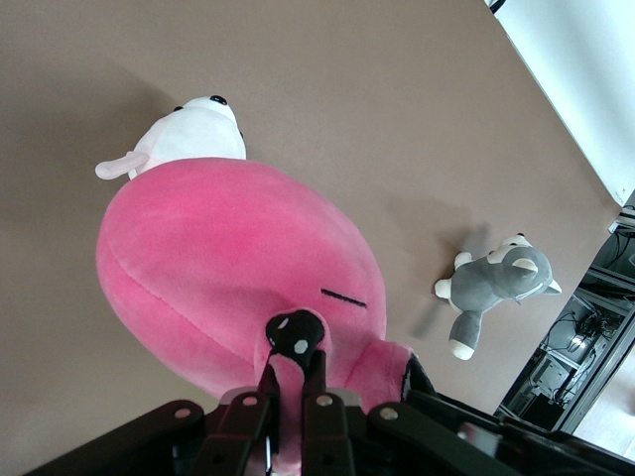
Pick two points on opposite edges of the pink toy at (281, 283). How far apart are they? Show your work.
True size ≈ 11.4 cm
Edge pixels: (162, 360), (359, 234)
Size in pixels = √((359 − 162)² + (360 − 234)²) = 234 px
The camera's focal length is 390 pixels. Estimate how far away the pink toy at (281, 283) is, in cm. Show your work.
Depth = focal length × true size / size in pixels = 390 × 11.4 / 234 = 19.0 cm
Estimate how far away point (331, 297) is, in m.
0.178
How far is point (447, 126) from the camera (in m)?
0.674
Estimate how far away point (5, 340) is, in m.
0.459
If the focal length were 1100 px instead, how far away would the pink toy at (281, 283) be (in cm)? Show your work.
Depth = focal length × true size / size in pixels = 1100 × 11.4 / 234 = 53.6 cm
